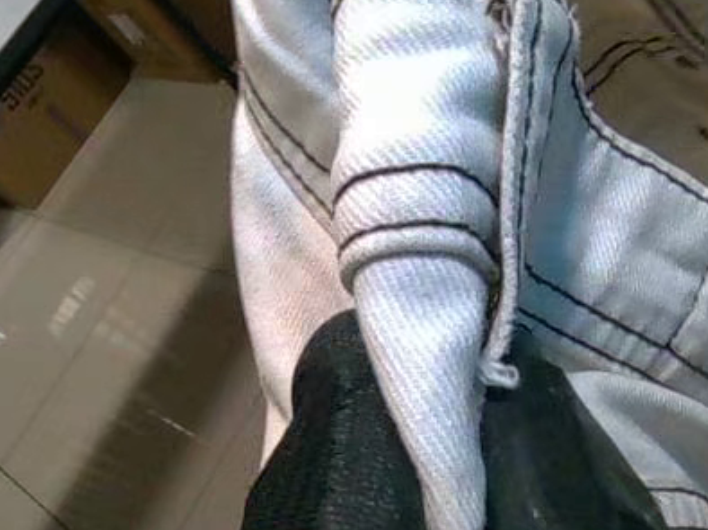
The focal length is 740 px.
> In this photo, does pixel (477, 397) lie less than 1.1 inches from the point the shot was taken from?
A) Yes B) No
B)
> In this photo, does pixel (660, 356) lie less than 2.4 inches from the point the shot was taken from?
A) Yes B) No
B)
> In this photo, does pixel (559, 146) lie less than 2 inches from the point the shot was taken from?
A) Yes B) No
B)
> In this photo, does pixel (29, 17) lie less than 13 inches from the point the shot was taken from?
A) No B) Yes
A)
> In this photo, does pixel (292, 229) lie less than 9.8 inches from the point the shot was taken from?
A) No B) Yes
B)
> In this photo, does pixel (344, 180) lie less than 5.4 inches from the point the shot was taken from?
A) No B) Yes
B)
